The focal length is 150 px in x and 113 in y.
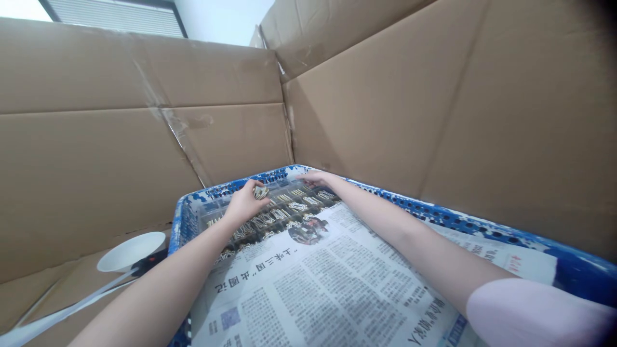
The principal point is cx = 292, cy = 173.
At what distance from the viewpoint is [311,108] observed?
44.1 centimetres

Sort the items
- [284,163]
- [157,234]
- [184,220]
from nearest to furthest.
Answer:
1. [184,220]
2. [157,234]
3. [284,163]

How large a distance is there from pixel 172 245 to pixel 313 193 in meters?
0.34

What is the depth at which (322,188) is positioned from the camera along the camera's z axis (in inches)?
18.49

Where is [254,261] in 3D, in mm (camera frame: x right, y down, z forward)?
(-60, 184, 240)

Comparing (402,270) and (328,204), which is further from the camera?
(328,204)

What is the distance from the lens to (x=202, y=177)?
1.607 feet

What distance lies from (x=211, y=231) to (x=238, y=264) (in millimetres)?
84

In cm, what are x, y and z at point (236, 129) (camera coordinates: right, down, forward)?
(-17.8, -18.2, 48.2)

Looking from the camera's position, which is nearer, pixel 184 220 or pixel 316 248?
pixel 316 248

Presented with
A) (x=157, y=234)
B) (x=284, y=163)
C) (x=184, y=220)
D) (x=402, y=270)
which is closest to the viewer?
(x=402, y=270)

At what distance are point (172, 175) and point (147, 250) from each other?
0.795ft

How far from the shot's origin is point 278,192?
1.810ft

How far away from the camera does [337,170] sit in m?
0.46

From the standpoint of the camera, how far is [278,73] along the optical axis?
0.47 m

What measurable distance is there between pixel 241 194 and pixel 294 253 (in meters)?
0.17

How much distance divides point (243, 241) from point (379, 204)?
0.28m

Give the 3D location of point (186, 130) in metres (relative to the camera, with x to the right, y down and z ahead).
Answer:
(-0.293, -0.155, 0.421)

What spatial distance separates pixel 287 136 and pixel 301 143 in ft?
0.22

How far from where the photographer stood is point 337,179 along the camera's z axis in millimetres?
353

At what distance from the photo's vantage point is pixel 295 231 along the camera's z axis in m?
0.29

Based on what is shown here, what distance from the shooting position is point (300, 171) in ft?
1.96
